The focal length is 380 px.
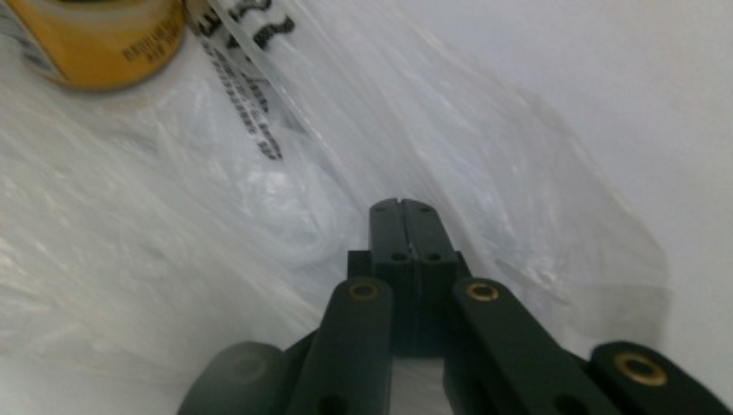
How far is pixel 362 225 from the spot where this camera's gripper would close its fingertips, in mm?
19

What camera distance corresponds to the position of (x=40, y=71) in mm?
118

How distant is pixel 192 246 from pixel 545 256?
115 mm

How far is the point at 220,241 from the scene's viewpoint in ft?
0.381

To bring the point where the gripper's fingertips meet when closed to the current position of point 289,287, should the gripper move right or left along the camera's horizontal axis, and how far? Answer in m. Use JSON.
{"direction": "left", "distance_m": 0.032}

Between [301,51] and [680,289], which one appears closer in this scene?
[680,289]

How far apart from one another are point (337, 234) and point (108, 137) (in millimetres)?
88

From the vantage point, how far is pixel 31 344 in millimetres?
93

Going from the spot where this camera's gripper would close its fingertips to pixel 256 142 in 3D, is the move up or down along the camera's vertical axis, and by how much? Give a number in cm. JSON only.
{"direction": "up", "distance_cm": 3.0}

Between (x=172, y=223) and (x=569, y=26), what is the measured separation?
18.3cm

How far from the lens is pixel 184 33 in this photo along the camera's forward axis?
0.148 meters

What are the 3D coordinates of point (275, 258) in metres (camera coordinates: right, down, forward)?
(-0.028, 0.016, 0.117)

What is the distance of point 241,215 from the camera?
0.407 feet

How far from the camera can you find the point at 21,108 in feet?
0.393

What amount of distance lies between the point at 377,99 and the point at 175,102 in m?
0.077

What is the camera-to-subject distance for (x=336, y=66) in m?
0.157

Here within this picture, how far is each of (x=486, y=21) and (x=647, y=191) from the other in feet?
0.318

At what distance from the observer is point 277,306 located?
107 millimetres

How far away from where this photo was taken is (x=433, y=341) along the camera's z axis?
0.261 ft

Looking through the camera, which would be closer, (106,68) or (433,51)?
(106,68)

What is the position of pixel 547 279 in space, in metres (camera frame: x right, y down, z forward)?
(0.060, 0.024, 0.123)

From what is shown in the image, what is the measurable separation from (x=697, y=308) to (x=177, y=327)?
0.534 feet

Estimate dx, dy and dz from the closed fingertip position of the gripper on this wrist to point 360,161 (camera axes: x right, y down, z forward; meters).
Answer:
(-0.011, -0.023, 0.027)

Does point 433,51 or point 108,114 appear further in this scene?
point 433,51

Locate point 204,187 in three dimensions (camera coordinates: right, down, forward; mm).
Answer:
(-54, -7, 127)
